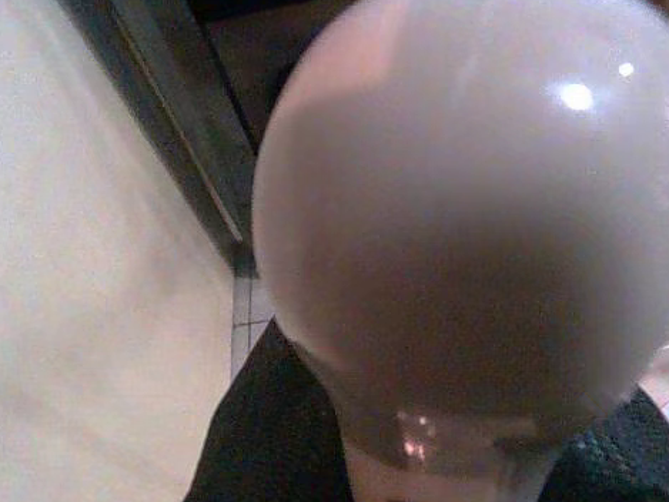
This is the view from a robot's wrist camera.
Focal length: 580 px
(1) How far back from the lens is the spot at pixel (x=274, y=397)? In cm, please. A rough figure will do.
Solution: It's 6 cm away.
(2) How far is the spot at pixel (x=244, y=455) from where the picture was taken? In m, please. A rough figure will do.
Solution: Its depth is about 0.06 m.
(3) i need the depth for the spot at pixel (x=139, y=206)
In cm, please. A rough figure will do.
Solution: Close to 73 cm.
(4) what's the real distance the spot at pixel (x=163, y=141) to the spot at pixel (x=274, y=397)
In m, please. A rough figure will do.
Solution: Roughly 0.80 m.
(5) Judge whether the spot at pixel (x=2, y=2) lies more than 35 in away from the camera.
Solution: no
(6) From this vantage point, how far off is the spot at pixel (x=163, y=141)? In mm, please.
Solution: Depth: 813 mm.
